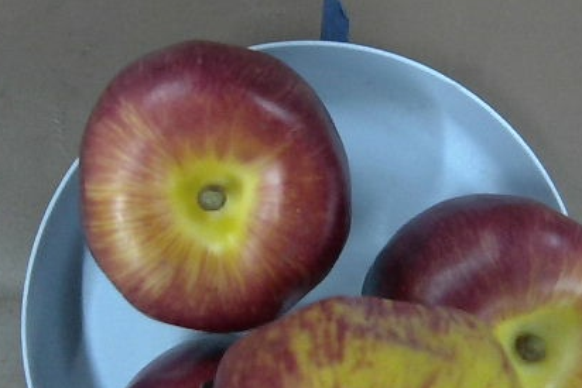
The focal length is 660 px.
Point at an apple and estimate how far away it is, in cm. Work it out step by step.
Position in the image: (216, 178)
Endpoints: (214, 43), (214, 330)
Span in pixels = 330 - 43 = 287 px
Real span ≈ 7.3 cm
Distance = focal length × real span / span in pixels = 660 × 7.3 / 287 = 16.8 cm
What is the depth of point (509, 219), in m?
0.176
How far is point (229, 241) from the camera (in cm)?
15.7
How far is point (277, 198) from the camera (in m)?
0.158
